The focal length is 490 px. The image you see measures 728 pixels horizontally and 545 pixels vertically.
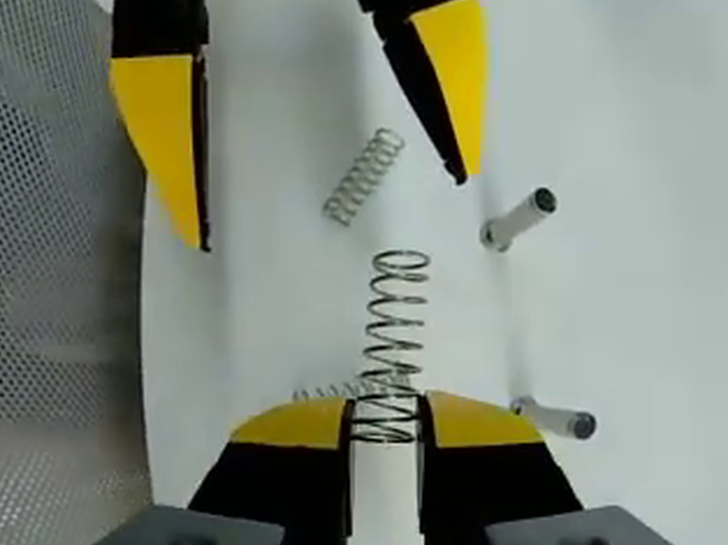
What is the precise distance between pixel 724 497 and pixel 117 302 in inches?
15.21

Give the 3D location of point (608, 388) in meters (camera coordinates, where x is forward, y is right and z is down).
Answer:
(0.232, 0.127, 0.066)

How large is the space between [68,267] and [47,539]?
141 millimetres

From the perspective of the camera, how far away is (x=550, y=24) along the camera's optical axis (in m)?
0.274

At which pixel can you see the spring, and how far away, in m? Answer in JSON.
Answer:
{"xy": [395, 318], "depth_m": 0.221}

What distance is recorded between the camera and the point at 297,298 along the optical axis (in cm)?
22.4

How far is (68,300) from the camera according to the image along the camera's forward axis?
22.6 centimetres

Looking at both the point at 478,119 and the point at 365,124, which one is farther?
the point at 365,124

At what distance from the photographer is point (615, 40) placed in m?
0.280

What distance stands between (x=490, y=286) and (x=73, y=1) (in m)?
0.265

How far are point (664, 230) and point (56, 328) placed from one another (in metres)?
0.343

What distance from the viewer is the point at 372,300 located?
8.97 inches

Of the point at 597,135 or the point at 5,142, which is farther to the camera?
the point at 597,135

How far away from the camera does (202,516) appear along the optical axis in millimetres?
63

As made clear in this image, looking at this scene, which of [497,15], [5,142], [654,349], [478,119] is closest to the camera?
[478,119]

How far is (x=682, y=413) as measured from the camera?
23.4cm

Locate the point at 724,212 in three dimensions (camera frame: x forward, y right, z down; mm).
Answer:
(265, 242, -29)

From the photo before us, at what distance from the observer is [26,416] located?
18.8 cm
